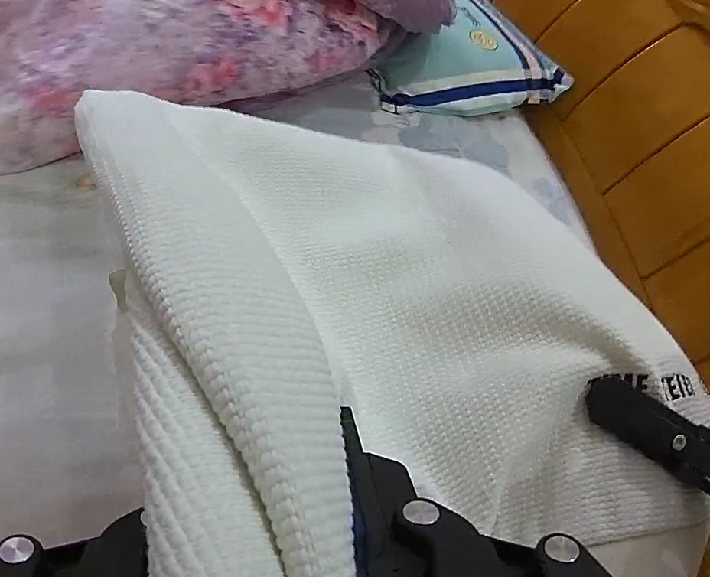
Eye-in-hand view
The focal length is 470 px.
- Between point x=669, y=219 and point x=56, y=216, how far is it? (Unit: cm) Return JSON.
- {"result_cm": 93.5}
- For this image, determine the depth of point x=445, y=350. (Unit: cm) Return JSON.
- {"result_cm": 15.8}
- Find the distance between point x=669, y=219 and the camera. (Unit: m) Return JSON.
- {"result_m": 0.701}
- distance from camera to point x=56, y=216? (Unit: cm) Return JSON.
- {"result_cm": 42.9}
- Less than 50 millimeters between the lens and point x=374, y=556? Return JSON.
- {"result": false}
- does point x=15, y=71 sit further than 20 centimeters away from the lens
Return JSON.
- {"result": true}
